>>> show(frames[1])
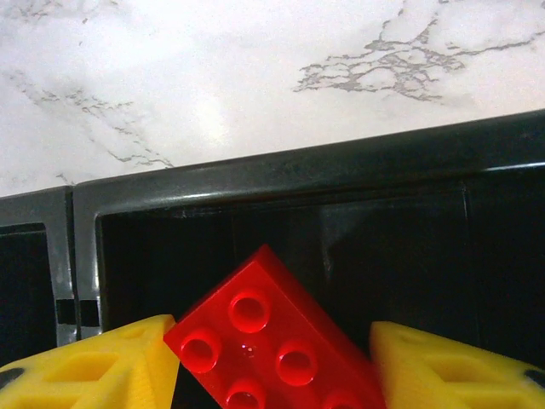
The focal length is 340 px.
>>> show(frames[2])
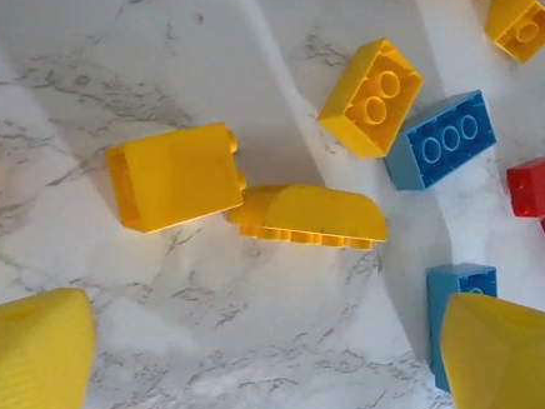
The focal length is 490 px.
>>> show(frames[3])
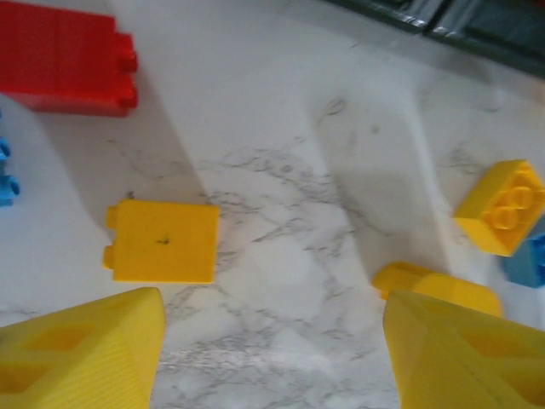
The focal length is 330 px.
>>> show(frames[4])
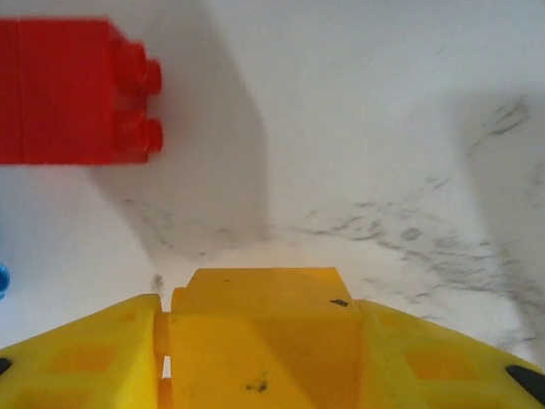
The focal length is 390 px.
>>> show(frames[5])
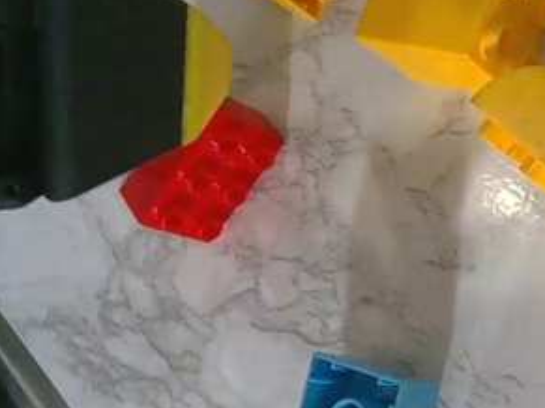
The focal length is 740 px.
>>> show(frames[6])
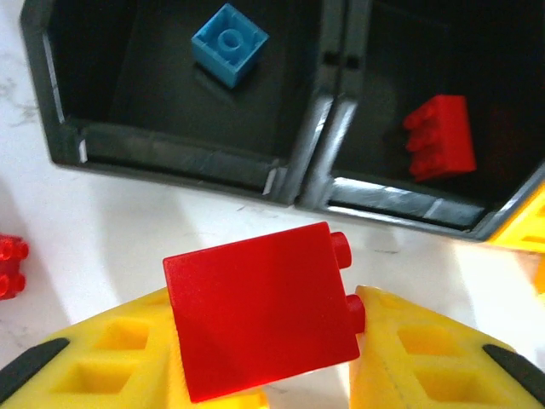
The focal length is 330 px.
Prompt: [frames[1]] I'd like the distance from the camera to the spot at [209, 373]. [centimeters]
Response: 8.0

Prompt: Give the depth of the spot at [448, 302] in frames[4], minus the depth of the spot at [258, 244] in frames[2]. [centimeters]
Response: -9.8

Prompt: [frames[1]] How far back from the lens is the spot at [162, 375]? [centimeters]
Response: 8.1

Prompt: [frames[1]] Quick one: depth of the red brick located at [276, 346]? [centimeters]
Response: 7.8

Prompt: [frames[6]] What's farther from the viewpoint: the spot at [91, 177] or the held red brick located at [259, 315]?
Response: spot at [91, 177]

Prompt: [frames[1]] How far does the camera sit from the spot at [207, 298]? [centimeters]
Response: 7.9

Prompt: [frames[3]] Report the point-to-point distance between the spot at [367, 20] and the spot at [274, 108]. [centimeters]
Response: 7.6

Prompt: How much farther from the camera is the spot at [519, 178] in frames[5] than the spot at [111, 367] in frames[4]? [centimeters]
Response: 13.5

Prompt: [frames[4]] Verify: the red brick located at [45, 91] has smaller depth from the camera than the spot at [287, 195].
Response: yep

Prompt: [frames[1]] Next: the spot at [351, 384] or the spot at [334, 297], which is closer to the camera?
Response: spot at [351, 384]

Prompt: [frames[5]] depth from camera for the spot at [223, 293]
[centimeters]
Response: 26.5

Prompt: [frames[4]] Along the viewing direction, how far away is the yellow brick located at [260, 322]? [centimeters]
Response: 7.6

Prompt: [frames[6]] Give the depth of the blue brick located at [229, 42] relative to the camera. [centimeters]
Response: 19.9

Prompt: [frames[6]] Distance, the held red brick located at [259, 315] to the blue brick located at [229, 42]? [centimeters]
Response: 17.6

